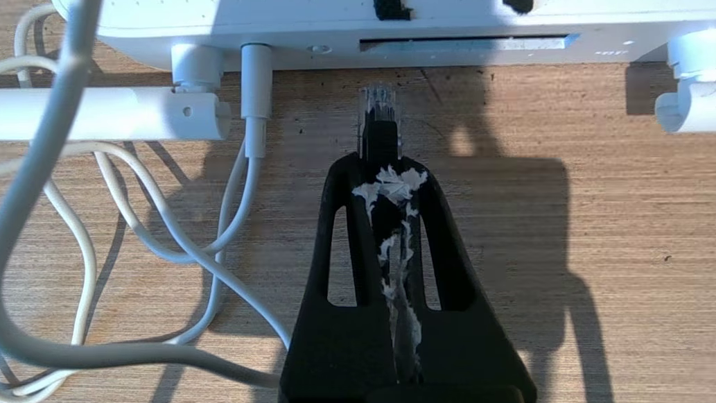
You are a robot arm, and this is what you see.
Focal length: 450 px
- distance from camera to point (186, 136): 12 cm
- nearest to cam (point (683, 192)|the white power lead at (255, 101)): the white power lead at (255, 101)
- farther of point (397, 189) and point (75, 309): point (75, 309)
- point (317, 17) range from camera: 10 cm
- sensor-to-point (520, 304) distance: 14 cm
